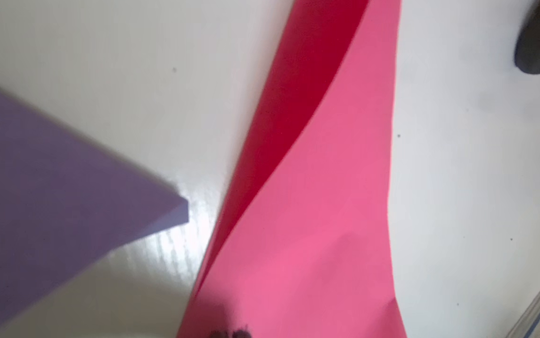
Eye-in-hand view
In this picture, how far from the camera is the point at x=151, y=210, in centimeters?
7.1
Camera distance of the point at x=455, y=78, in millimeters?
147
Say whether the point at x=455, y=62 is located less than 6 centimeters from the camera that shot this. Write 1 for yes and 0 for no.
0
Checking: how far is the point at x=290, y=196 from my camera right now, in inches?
3.7
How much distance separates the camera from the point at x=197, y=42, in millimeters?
65
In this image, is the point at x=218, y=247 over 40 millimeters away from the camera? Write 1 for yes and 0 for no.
1
